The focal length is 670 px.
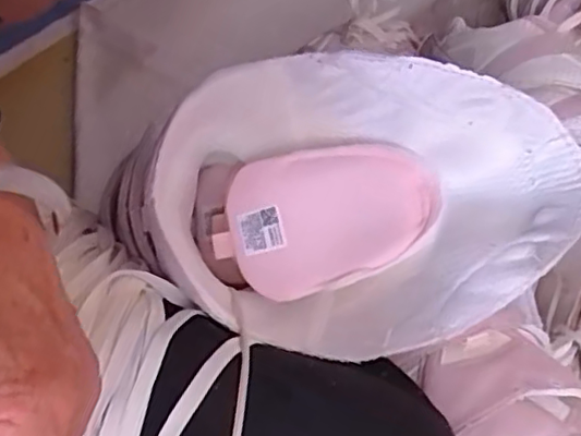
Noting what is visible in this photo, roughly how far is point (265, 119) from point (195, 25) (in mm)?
499

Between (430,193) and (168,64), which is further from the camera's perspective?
(168,64)

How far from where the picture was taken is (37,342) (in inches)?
8.08

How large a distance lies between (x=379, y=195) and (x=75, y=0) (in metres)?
0.636

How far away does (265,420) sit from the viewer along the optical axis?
0.961 ft

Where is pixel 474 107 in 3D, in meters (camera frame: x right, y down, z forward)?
(0.098, -0.059, 0.355)

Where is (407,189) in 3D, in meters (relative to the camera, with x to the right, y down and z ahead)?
(0.065, -0.016, 0.372)

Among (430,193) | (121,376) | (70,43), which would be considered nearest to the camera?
(121,376)

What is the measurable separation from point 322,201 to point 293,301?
0.197 ft

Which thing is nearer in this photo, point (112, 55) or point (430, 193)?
point (430, 193)

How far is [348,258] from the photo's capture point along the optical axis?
0.375 meters

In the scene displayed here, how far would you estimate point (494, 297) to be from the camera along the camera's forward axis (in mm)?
335

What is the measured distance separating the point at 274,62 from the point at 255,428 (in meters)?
0.199

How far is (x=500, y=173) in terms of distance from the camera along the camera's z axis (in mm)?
367

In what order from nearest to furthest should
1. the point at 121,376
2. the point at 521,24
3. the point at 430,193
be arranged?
the point at 121,376, the point at 430,193, the point at 521,24

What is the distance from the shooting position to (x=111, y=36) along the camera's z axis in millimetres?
831

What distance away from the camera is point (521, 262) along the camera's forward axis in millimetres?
338

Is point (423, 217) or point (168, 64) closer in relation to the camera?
point (423, 217)

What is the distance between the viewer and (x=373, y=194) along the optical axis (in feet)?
1.235

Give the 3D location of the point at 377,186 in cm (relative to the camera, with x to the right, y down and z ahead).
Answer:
(4.9, -1.8, 37.6)

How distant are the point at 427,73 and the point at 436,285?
11.3 centimetres

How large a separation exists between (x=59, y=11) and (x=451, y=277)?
2.255ft

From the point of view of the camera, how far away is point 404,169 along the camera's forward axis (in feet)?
1.228
